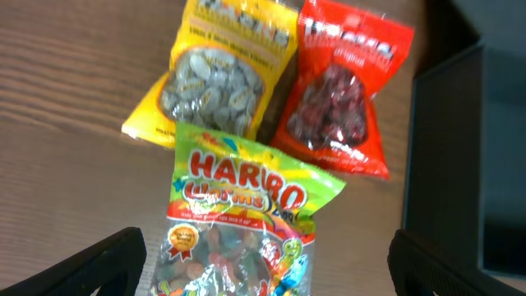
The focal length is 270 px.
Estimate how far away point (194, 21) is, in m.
0.227
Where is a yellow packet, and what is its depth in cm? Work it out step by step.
Location: (234, 48)
Opposite edges: (171, 53), (269, 99)
Size in pixels = sqrt((269 - 171)**2 + (99 - 53)**2) = 108 px
True size ~ 9.2 cm
Depth = focal length * true size / size in pixels = 270 * 9.2 / 108 = 23.0 cm
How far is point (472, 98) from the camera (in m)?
0.218
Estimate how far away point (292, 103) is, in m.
0.245
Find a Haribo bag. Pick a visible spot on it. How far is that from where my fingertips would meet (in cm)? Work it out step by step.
Where the fingertips would meet: at (262, 243), depth ~ 9.5 cm
Haribo bag: at (249, 193), depth ~ 22.1 cm
Ahead = object depth - fingertip depth = 22.1 - 9.5 = 12.6 cm
Right of the fingertips ~ -1.2 cm
Down from the fingertips ~ 0.4 cm
Total distance = sqrt(ahead**2 + right**2 + down**2) = sqrt(12.6**2 + (-1.2)**2 + 0.4**2) = 12.7 cm
